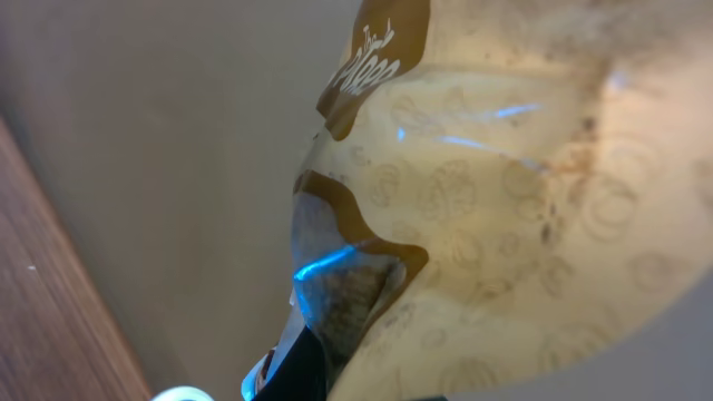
> What's the distance from my viewpoint to point 171,89? Measure in millimetres.
267
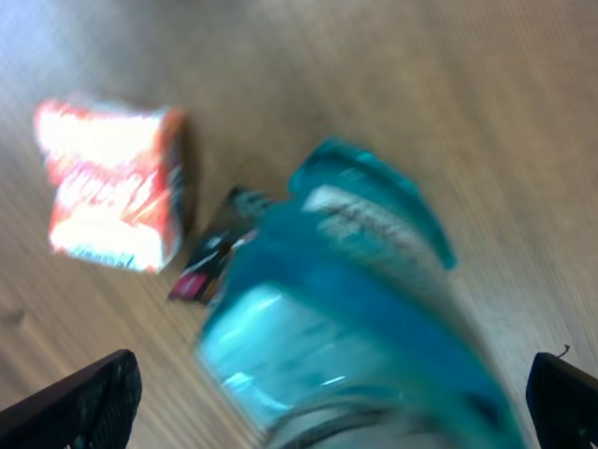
> What's the distance from my viewpoint to point 161,46? Measure in millimetres.
184
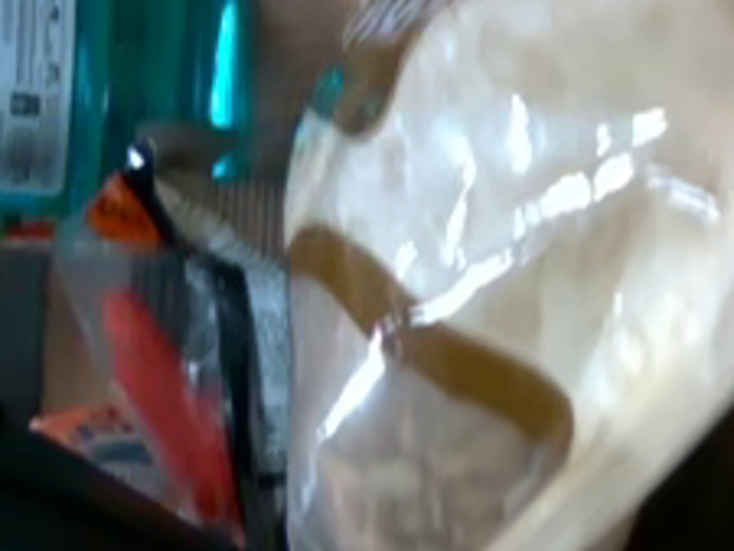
> What's the distance from my viewpoint to point 184,193? Measure in millimetres.
184
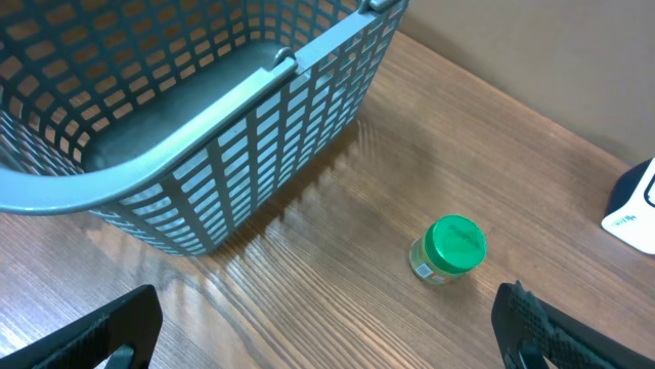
> What's the distance from my viewpoint to point 622,285? Measure in millimetres.
472
